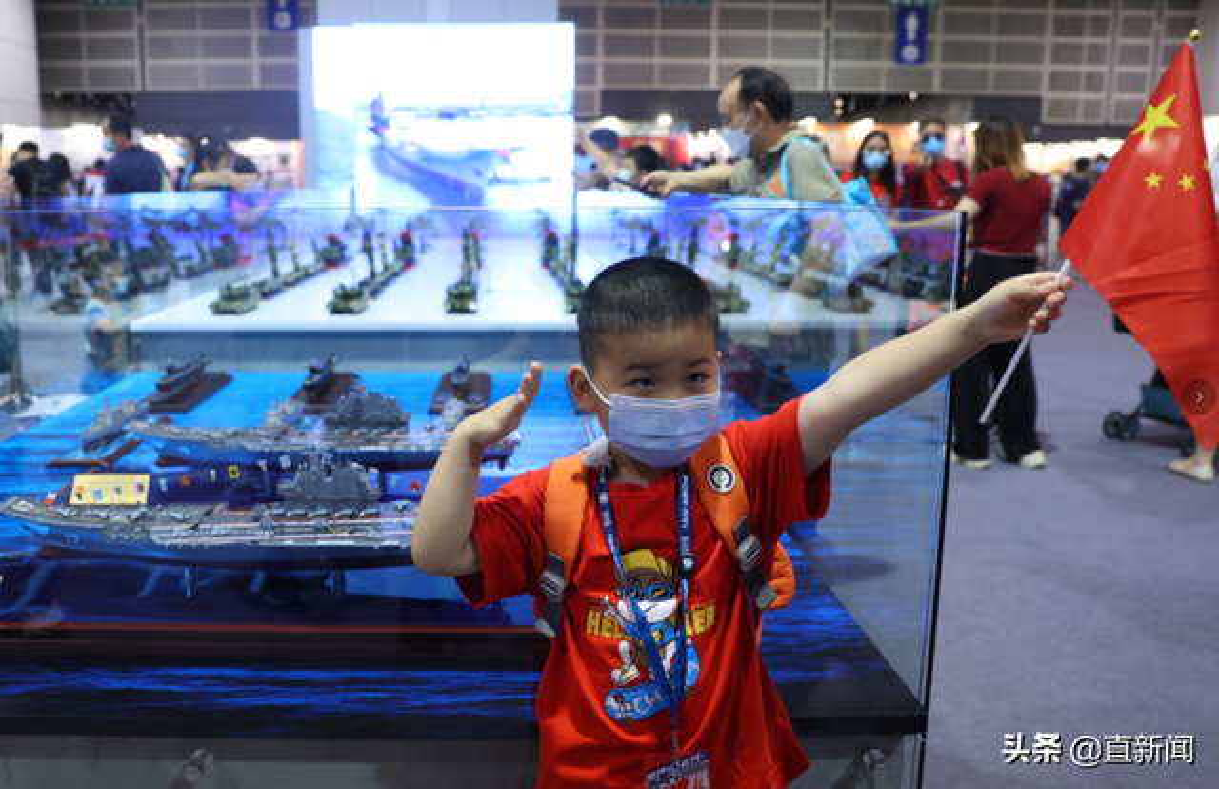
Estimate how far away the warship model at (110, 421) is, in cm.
281.8
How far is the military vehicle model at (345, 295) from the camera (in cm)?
315.2
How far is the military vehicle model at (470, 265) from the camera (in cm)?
307.4
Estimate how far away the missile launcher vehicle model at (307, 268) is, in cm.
327.1
